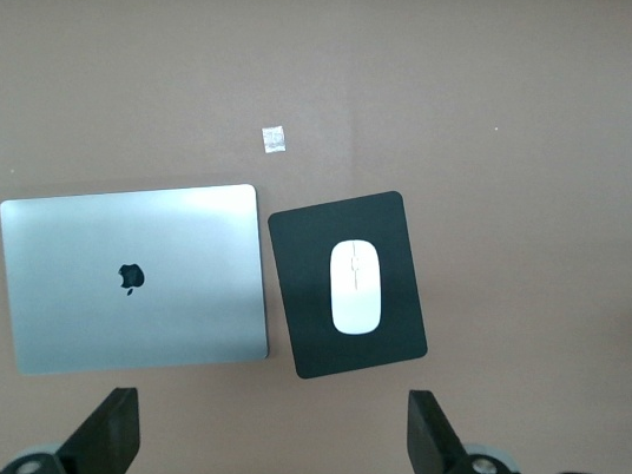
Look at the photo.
### Estimate the distance that separates pixel (623, 247) and the small white scrap at (272, 139). Use millimetres.
446 mm.

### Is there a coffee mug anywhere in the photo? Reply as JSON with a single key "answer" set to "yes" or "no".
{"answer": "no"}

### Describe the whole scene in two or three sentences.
A closed silver laptop with a dark apple logo lies on a plain brownish surface, next to a black mouse pad with a white mouse on it. A small pale square scrap lies above them. Two dark gripper fingers reach in from the bottom edge of the photo.

### the depth at pixel (623, 247) (millimetres)?
565 mm.

### Tell me if pixel (175, 350) is beyond 960 mm from the camera. (Y/N)
N.

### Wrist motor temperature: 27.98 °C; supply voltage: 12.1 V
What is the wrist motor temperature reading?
27.98 °C

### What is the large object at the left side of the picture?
A closed silver laptop

